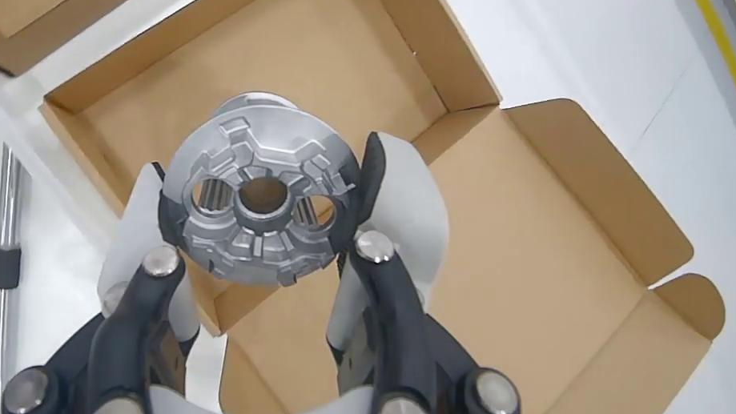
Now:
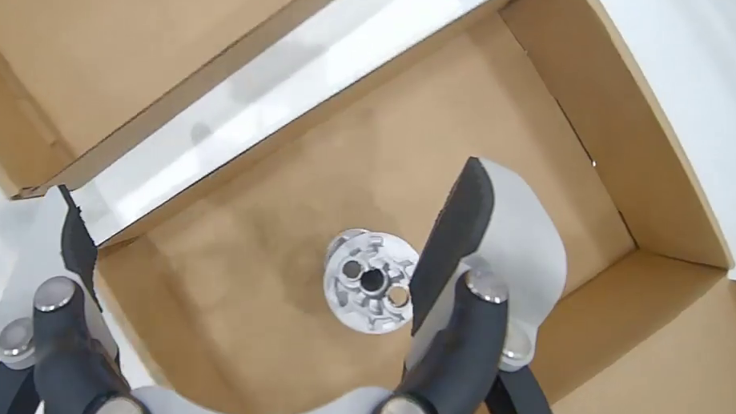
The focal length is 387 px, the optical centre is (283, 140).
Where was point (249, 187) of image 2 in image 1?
[167, 72]
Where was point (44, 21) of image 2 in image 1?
out of view
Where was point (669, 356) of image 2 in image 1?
[462, 154]
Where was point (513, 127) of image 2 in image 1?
[360, 27]
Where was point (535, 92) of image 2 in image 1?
[373, 3]
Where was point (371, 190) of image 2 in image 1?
[262, 73]
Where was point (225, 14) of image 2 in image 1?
out of view
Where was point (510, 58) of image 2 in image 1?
out of view
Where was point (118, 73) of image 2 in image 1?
out of view
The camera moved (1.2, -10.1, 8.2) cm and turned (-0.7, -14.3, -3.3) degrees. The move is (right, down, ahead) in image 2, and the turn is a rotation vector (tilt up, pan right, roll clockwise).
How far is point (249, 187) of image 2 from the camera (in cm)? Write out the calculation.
Same point in image 1: (167, 72)
Lens distortion: small
Without the rotation = (167, 72) rotated by (0.7, 14.3, 3.3) degrees = (271, 66)
Parallax in y = 66 - 187 = -121 px
Pixels from centre = 66 - 140 = -74 px
Depth = (focal length × move down - pixels from centre × move ahead) / parallax = (387 × (-10.1) - (-74) × 8.2) / (-121) = (-3908.7 - (-606.8)) / (-121) = -3301.9 / (-121) = 27.3 cm
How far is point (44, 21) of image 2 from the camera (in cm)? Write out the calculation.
Same point in image 1: out of view, so can't triangulate
Estimated depth ≈ 27.0 cm
